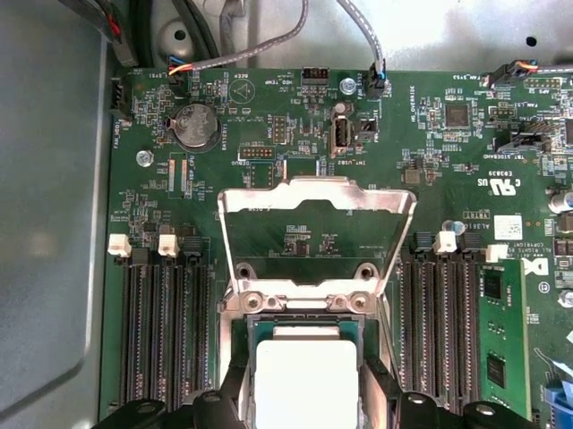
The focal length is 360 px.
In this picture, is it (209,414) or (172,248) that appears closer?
(209,414)

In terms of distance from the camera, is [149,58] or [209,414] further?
[149,58]

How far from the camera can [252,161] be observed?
0.540ft

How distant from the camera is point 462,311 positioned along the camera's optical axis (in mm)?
155

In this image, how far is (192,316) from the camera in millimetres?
156

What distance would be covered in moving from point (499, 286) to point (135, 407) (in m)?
0.14

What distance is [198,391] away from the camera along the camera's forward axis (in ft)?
0.50

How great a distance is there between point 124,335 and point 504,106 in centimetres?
20.5

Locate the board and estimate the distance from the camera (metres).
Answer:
[295, 117], 0.166 metres

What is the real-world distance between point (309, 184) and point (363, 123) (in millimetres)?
69

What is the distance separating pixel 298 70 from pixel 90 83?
0.09 m

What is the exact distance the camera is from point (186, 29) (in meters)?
0.18

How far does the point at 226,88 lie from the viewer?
0.17 metres

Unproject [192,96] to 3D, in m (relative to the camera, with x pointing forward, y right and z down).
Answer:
(0.167, -0.045, -0.058)

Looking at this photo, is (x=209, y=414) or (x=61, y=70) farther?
(x=61, y=70)

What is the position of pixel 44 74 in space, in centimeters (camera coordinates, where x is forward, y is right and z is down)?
(12.1, -8.4, -5.0)

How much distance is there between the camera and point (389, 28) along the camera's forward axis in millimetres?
186

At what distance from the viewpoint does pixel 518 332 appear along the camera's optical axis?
130mm

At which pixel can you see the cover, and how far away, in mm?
[318,196], 107 mm
